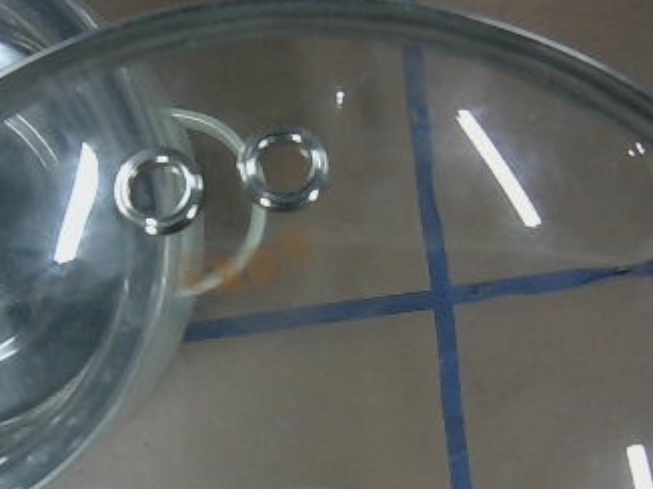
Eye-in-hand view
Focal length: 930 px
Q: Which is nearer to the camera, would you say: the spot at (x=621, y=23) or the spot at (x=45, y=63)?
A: the spot at (x=45, y=63)
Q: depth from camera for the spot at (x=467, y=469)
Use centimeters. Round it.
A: 48 centimetres
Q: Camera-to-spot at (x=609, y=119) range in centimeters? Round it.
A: 19 centimetres
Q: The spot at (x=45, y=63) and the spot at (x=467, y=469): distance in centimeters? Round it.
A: 36 centimetres
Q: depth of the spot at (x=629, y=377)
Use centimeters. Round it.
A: 43 centimetres
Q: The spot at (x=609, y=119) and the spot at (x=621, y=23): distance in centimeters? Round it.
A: 32 centimetres
